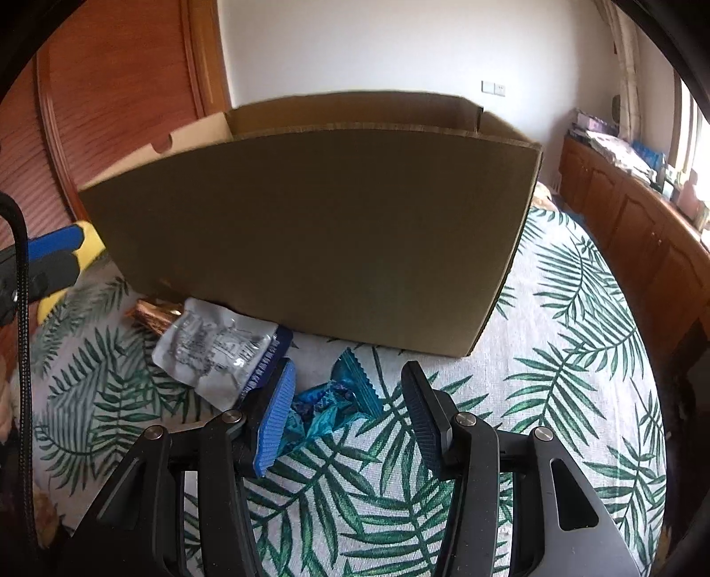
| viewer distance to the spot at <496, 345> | 0.15 m |
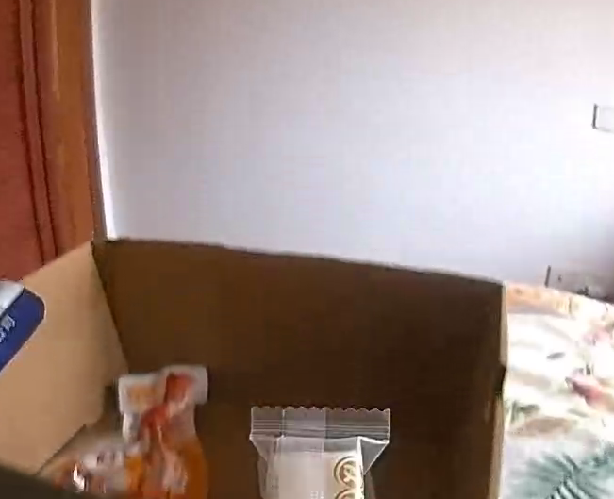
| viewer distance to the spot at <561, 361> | 1.00 m |
